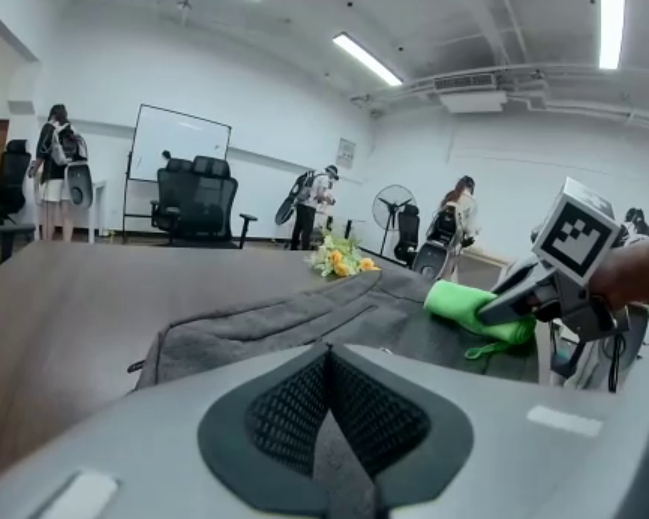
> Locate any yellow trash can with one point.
not found
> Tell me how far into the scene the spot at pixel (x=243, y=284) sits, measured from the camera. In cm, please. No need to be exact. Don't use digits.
forty-seven centimetres
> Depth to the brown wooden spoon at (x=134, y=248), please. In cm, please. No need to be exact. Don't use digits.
not in view
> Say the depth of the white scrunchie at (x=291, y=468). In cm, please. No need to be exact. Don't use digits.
no white scrunchie in this image
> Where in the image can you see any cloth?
(x=471, y=309)
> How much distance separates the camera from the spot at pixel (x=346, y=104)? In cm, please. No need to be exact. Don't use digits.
three hundred seventy-seven centimetres
